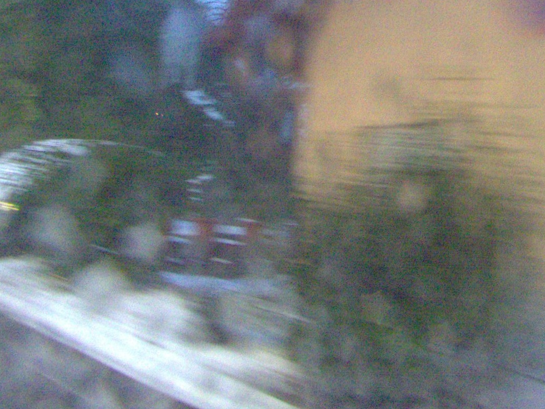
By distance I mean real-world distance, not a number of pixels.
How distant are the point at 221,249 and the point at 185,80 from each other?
22.3 feet

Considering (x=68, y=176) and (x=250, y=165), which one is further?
(x=250, y=165)

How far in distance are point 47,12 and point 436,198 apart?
1035cm

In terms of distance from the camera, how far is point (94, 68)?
37.1ft

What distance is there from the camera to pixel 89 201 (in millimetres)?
6066

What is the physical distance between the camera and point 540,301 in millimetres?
4576

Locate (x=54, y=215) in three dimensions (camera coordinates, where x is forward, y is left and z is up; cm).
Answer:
(563, 218, -10)

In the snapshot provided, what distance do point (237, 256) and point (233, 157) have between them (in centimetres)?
389

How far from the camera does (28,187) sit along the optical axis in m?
5.89

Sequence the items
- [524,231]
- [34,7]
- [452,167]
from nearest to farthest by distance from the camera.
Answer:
[524,231] < [452,167] < [34,7]

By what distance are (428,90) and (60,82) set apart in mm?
8171

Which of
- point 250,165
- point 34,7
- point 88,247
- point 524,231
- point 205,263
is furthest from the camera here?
point 250,165

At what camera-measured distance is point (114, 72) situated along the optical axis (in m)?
11.5

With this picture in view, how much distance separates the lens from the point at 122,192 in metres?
6.35

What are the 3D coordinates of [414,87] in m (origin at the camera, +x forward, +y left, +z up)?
(5.80, -1.63, 1.29)

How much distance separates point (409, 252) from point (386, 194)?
0.60 metres

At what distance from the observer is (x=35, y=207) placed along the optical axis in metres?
5.89

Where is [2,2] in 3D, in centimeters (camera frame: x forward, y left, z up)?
(1004, 483, 352)

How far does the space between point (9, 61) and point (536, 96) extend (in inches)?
361

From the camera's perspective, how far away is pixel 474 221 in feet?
9.00

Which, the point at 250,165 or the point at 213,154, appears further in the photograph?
the point at 250,165

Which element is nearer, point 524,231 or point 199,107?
point 524,231

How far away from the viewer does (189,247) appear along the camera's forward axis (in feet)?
28.3
